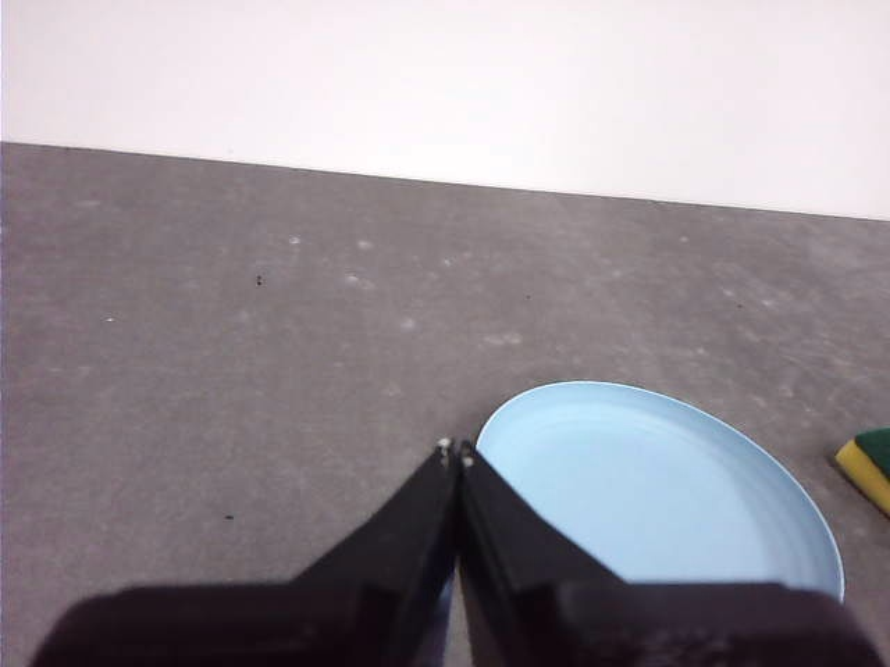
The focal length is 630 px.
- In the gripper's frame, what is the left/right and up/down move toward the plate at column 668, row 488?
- 127 mm to the right and 151 mm down.
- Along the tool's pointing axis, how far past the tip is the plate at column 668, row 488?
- 221 mm.
